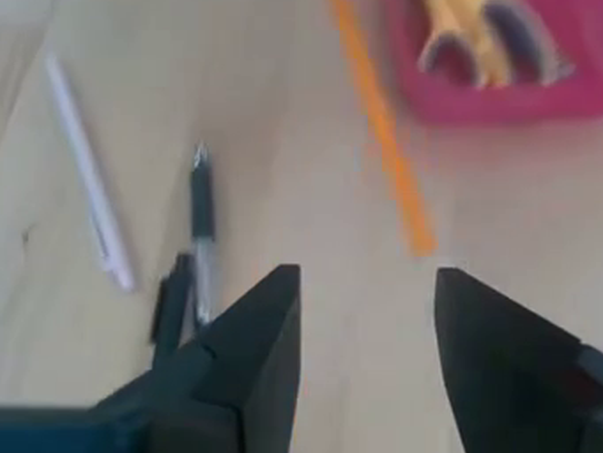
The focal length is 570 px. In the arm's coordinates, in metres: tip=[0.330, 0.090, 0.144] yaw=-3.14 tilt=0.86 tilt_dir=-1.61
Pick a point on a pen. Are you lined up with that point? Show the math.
Pen: at (105, 225)
Where the gripper would land if it went straight down: (313, 417)
Offset right in the picture ~ -0.099 m
Offset up in the picture ~ 0.082 m
Picture right, in the arm's axes = (cos(yaw), sin(yaw)) = (cos(-3.14), sin(-3.14)) = (-1.000, -0.002)
Picture up, in the arm's axes = (-sin(yaw), cos(yaw)) = (0.002, -1.000)
Move = offset right * picture right + offset up * picture up = -0.099 * (-1.000, -0.002) + 0.082 * (0.002, -1.000) = (0.099, -0.082) m
Goal = tip + move = (0.330, 0.090) + (0.099, -0.082) = (0.429, 0.008) m
Distance to move = sqrt(0.099**2 + (-0.082)**2) = 0.129 m
Lined up (within 0.02 m)? 0.129 >= 0.02, so no
